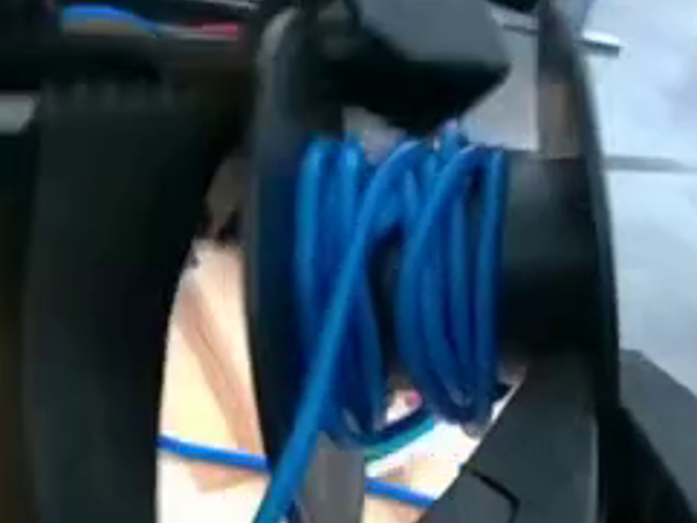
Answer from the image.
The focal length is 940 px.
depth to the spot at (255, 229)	109 mm
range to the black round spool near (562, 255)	107 mm
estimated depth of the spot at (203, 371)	395 mm
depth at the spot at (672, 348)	2140 mm
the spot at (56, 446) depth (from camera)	92 mm
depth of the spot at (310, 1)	126 mm
